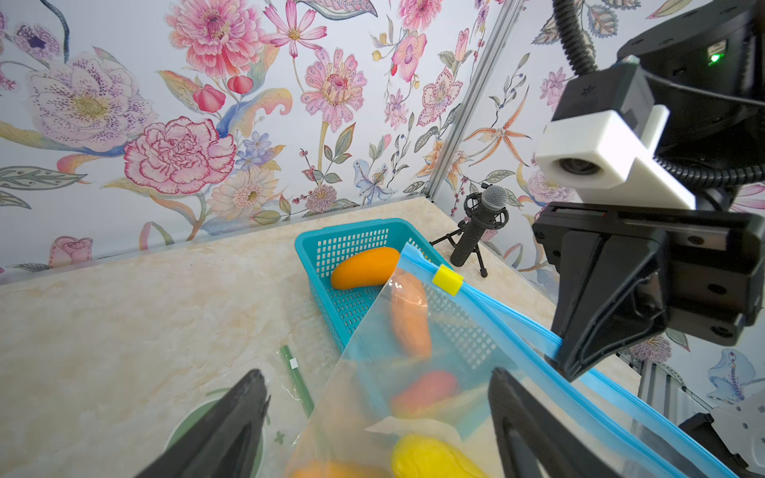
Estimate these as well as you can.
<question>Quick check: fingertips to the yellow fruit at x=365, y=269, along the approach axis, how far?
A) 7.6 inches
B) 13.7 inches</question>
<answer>B)</answer>
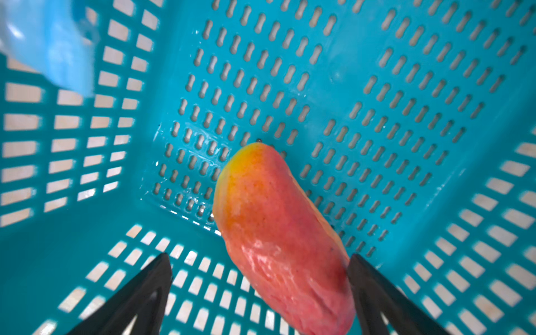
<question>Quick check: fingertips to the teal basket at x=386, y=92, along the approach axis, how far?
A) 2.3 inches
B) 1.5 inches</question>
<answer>A)</answer>
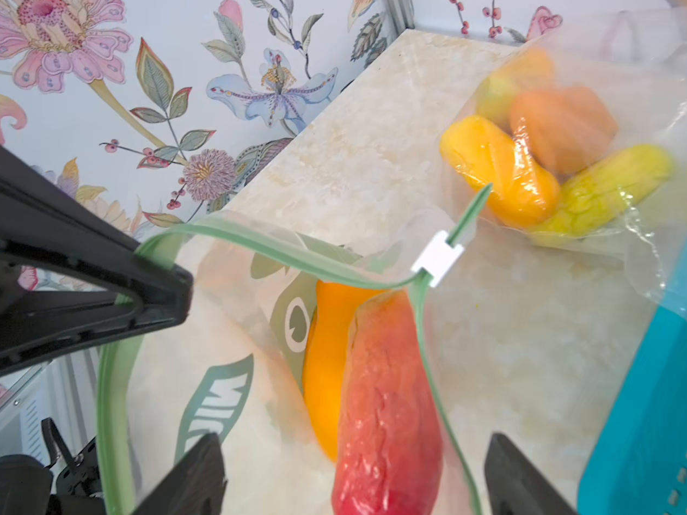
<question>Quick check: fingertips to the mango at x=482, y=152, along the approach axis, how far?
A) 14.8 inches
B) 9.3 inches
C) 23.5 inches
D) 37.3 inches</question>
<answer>B)</answer>
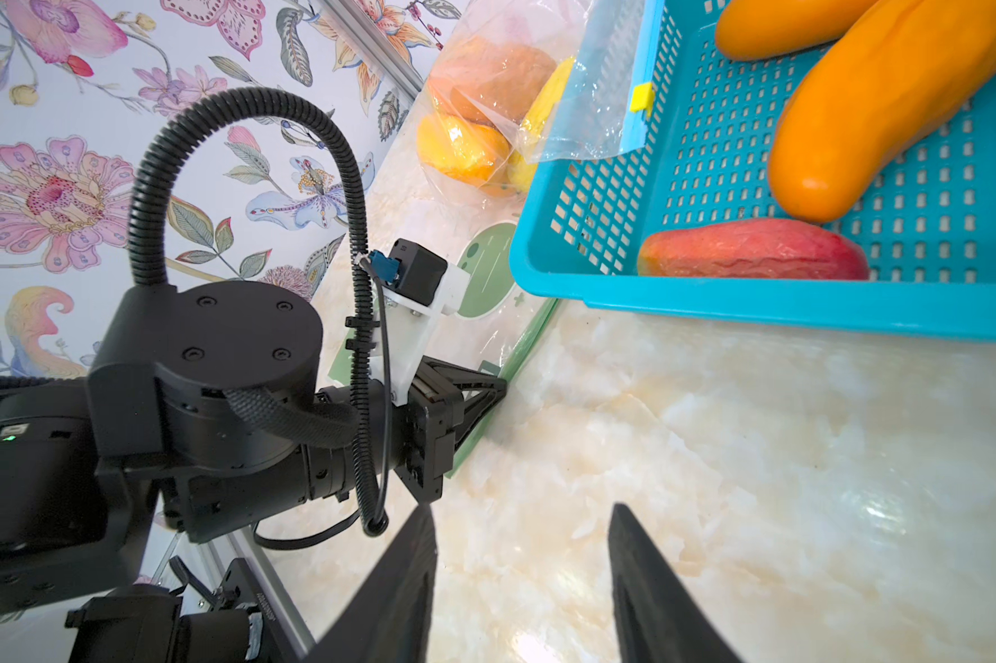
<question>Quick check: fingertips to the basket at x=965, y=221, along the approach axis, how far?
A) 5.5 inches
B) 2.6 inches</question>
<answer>A)</answer>
